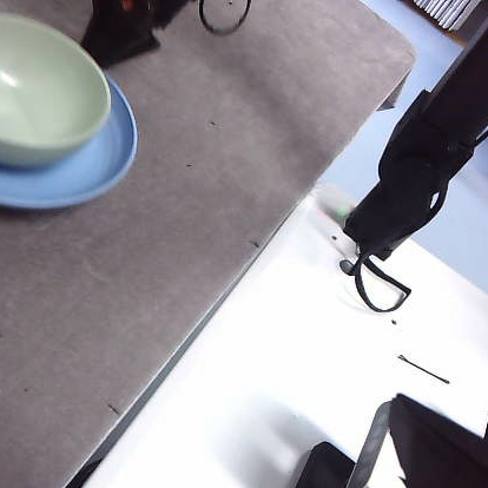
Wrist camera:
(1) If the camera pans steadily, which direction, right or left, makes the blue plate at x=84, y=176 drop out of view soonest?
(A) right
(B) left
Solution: A
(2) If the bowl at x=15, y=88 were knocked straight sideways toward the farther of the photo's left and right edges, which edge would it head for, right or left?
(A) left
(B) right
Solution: B
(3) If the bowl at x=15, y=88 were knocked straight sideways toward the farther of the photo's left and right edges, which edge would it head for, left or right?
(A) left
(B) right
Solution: B
